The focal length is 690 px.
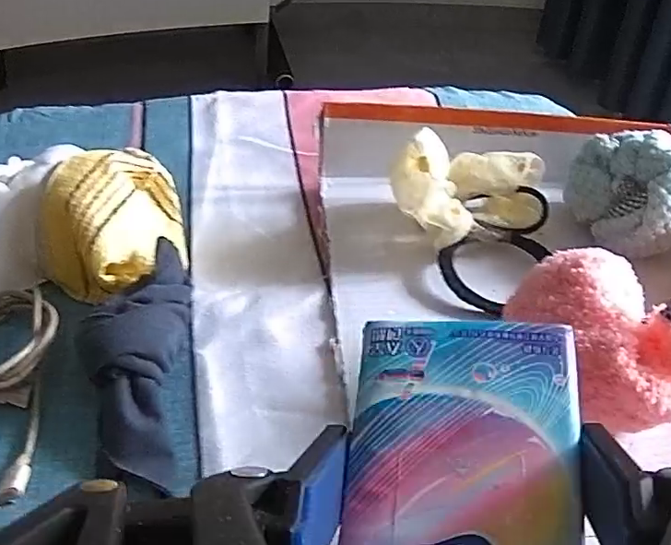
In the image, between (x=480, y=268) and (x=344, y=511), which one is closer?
(x=344, y=511)

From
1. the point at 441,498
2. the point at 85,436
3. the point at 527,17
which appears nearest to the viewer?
the point at 441,498

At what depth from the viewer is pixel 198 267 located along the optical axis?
13.78 inches

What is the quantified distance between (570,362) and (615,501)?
0.150 feet

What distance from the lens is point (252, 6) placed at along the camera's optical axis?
1.18 meters

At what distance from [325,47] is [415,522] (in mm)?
1530

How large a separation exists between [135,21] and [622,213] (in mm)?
1053

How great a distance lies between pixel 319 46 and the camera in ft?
5.07

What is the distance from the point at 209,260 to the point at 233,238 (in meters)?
0.02

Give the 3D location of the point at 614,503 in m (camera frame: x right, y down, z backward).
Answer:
(0.046, 0.039, -0.105)

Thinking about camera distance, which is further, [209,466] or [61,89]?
[61,89]

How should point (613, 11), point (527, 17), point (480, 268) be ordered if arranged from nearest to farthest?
point (480, 268) < point (613, 11) < point (527, 17)

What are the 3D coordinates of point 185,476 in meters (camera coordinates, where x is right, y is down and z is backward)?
(-0.059, 0.076, -0.252)

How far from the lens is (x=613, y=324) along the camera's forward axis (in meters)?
0.23

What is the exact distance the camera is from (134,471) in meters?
0.24

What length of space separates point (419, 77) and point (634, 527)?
1.45m

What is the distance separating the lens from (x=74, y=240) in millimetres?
304

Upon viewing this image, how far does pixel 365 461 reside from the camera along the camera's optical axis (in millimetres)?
138

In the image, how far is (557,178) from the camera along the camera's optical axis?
1.308ft

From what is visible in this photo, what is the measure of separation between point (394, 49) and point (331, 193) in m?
1.27

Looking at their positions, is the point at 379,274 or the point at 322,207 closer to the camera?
the point at 379,274

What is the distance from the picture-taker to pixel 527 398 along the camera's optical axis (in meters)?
0.14

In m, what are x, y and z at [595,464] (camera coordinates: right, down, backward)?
(0.049, 0.037, -0.121)
